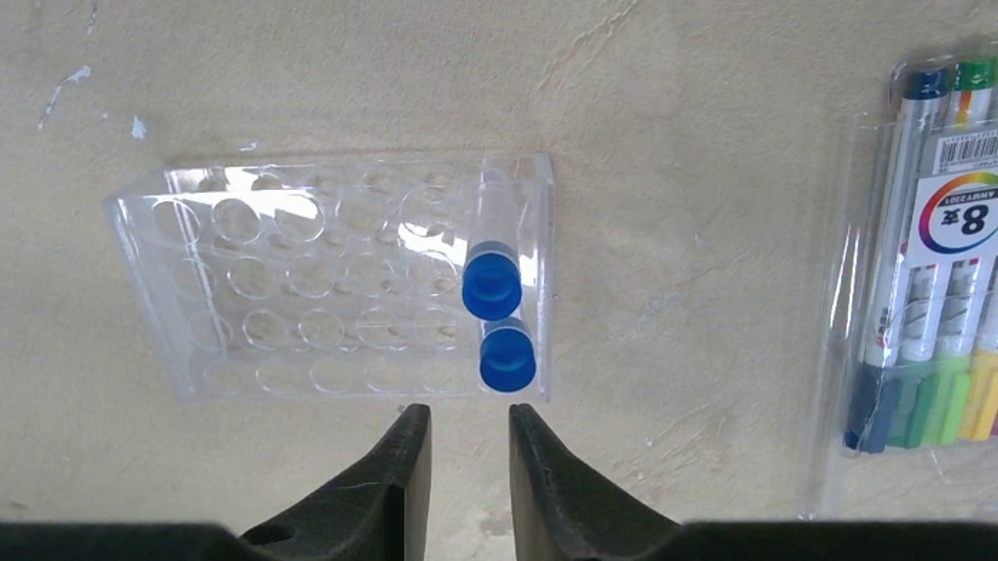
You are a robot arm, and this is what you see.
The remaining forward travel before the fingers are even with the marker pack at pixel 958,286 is 6.1 cm.
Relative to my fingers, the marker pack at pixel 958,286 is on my right.
